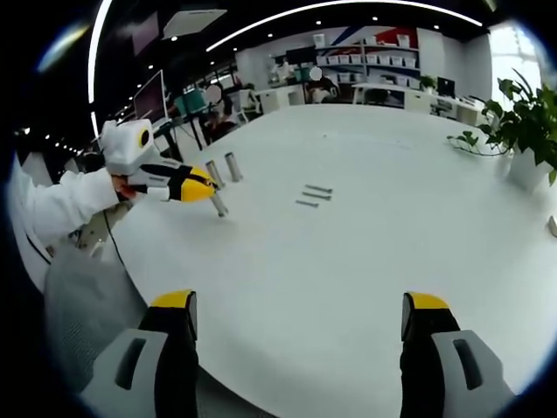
Input: Guess how far the surface at 302,142 is from the lens. (in meters) Digits only.
Output: 0.508
Input: What's the depth of the surface at 381,183 in this frame? (in meters) Digits only.
Output: 0.294
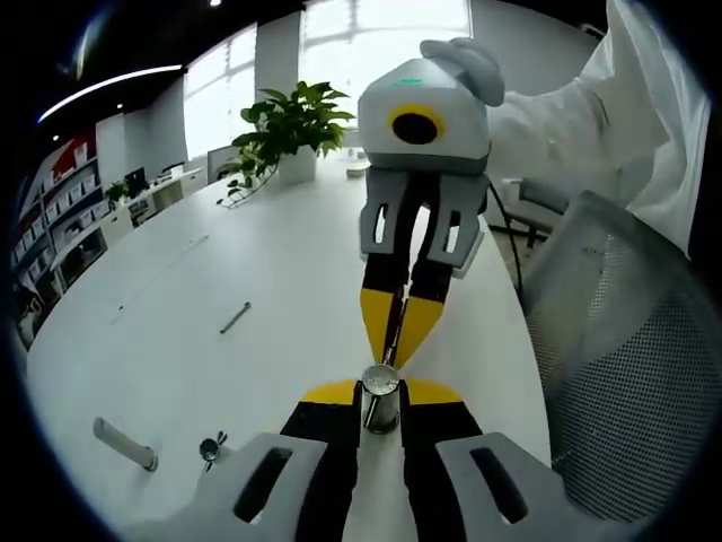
Input: Guess how far the surface at 358,78 is from the lens. (in meters) Digits only.
Output: 1.757
Input: What's the depth of the surface at 571,213 in this frame? (in meters) Digits only.
Output: 0.208
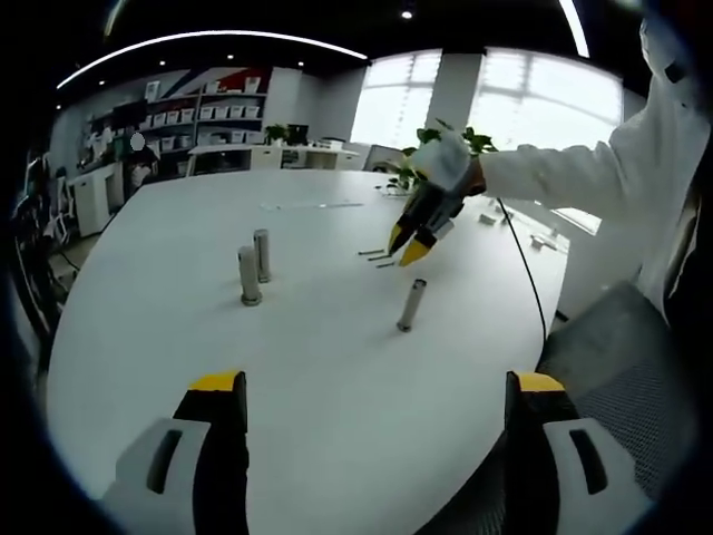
Input: Guess how far the surface at 515,268 is from the lens. (in meters) Digits only.
Output: 0.515
Input: What's the depth of the surface at 390,198 in this frame? (in meters) Digits only.
Output: 0.806
